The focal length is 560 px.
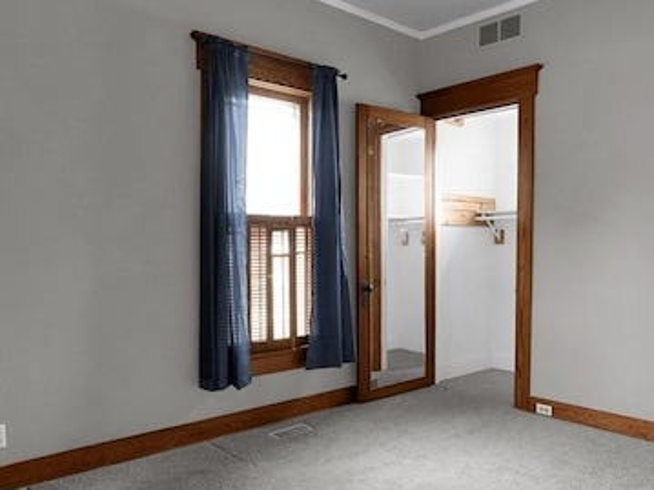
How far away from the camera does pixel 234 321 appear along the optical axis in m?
3.46

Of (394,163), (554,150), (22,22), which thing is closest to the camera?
(22,22)

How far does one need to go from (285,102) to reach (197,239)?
1200 millimetres

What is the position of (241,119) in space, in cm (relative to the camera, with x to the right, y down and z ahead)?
(-52, -78, 351)

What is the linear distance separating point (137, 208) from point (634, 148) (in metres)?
3.07

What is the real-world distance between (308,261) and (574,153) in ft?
6.50

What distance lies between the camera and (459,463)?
10.1 feet

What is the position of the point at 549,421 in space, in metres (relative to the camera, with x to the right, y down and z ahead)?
(1.52, 1.20, 3.79)

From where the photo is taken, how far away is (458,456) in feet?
10.5

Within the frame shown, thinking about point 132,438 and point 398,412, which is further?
point 398,412

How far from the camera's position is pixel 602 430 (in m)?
3.60

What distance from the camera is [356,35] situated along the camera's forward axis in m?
4.33

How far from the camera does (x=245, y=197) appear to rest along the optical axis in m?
3.54

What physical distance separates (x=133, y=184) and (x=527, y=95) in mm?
2767

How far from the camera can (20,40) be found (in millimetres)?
2872

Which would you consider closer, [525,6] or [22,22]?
[22,22]

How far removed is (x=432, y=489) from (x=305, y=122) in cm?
254

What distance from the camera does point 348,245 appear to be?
4.29m

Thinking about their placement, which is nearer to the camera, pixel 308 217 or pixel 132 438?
pixel 132 438

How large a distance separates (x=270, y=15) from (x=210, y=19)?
468mm

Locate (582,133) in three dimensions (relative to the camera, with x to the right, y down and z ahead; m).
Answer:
(1.74, -0.76, 3.76)

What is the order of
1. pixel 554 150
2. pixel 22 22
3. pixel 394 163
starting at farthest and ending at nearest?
pixel 394 163, pixel 554 150, pixel 22 22

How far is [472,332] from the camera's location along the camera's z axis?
5.29 metres
